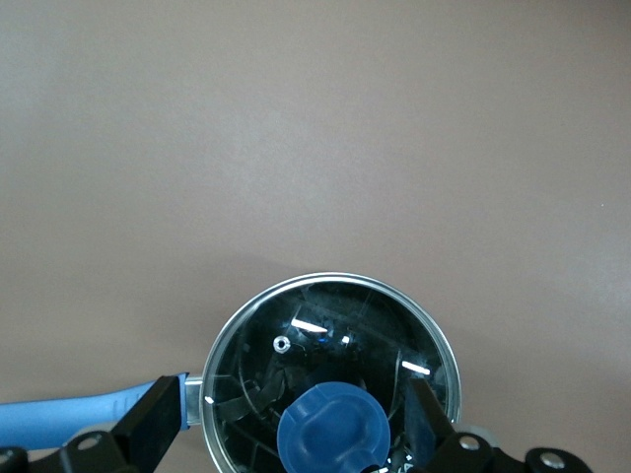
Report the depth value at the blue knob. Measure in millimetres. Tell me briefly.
It's 211 mm away.

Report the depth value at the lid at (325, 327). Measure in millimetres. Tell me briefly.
It's 264 mm away.

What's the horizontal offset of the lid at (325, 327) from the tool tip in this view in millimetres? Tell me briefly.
15 mm right to line up with the lid at (325, 327).

